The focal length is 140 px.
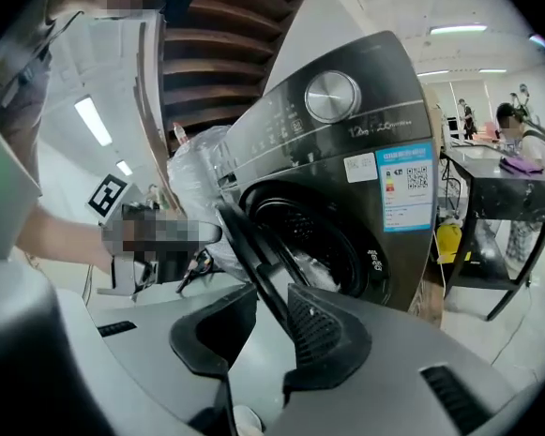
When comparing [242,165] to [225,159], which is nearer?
[242,165]

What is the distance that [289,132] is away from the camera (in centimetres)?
19.3

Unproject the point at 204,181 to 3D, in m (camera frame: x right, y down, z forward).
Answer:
(-0.399, -0.214, 0.764)

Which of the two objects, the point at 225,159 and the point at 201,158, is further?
the point at 201,158

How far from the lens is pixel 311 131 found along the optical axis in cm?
17.1

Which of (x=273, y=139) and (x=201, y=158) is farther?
(x=201, y=158)

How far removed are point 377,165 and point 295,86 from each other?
0.147 m

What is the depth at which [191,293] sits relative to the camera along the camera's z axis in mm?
1117

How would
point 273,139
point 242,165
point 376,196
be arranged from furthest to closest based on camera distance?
point 242,165, point 273,139, point 376,196

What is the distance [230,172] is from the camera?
1.240 feet

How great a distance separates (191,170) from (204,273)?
991 millimetres

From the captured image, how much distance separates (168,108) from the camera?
2.996 ft

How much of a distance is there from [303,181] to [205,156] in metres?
0.727

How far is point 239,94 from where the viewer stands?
1.277m

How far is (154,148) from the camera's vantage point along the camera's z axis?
1173 millimetres

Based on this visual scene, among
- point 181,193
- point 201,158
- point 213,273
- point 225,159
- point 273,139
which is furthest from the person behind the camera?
point 213,273

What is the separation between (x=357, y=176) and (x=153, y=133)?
75.79 inches

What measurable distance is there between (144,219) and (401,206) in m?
0.305

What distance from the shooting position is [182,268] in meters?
0.170

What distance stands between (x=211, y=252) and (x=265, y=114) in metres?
1.169

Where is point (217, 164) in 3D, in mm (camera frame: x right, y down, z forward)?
(-182, -177, 433)

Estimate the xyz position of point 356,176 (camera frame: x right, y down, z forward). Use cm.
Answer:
(10.9, -5.3, 16.4)

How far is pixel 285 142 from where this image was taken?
0.207 meters
